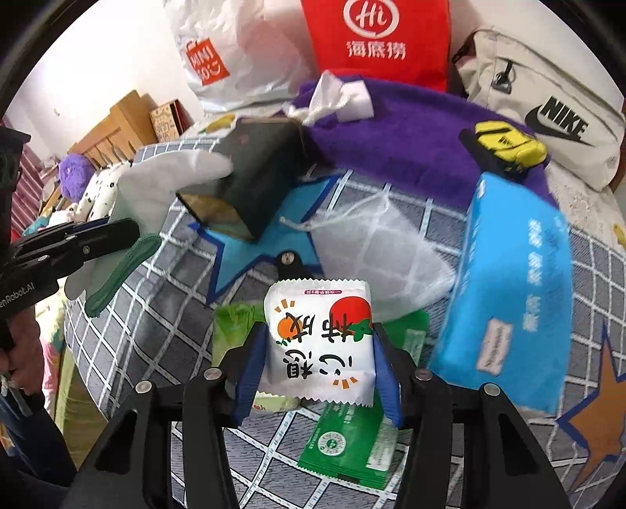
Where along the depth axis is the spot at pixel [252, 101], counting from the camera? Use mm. 359 mm
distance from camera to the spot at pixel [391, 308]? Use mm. 163 mm
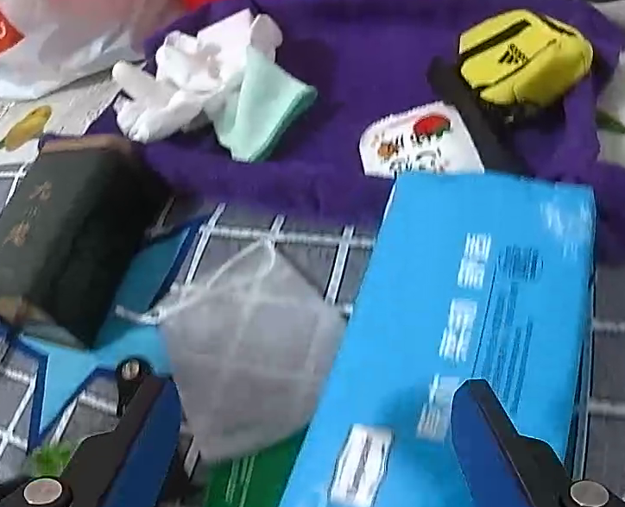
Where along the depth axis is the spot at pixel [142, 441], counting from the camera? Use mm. 93 mm
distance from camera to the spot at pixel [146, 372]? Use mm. 268 mm
